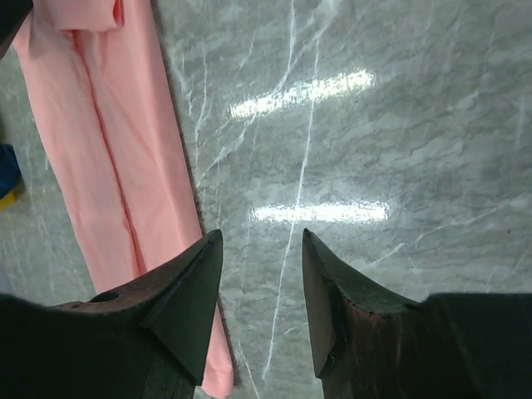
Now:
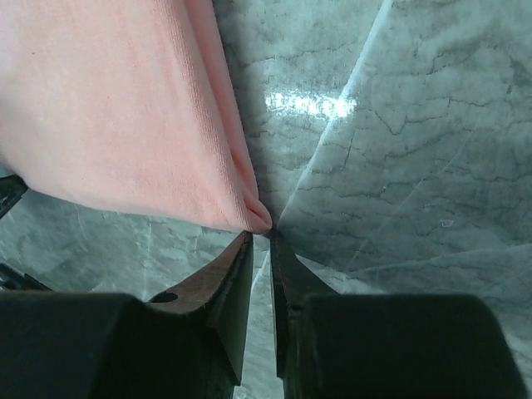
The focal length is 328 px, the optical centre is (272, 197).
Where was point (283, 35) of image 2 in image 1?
[269, 196]
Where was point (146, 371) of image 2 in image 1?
on the gripper
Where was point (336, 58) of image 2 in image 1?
[289, 203]
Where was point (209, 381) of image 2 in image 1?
on the gripper
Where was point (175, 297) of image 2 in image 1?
on the gripper
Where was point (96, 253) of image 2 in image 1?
hidden
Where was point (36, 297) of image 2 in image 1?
on the gripper
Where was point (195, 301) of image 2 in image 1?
on the gripper
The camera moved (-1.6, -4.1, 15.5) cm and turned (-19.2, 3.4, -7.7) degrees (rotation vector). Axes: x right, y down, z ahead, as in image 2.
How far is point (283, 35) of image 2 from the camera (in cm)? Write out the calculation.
Match in image 1: (269, 196)
Lens distortion: small
Without the rotation = (269, 196) rotated by (19.2, -3.4, 7.7) degrees = (257, 80)
Shift in y = 80 - 35 = 45 px
Pixels from centre = 80 - 197 = -117 px
Depth = (focal length · move down - pixels from centre · move ahead) / shift = (328 · (-4.1) - (-117) · 15.5) / 45 = (-1344.8 - (-1813.5)) / 45 = 468.7 / 45 = 10.4 cm
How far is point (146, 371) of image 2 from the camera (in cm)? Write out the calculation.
Match in image 1: it moves with the camera, so can't triangulate
Depth ≈ 4.0 cm
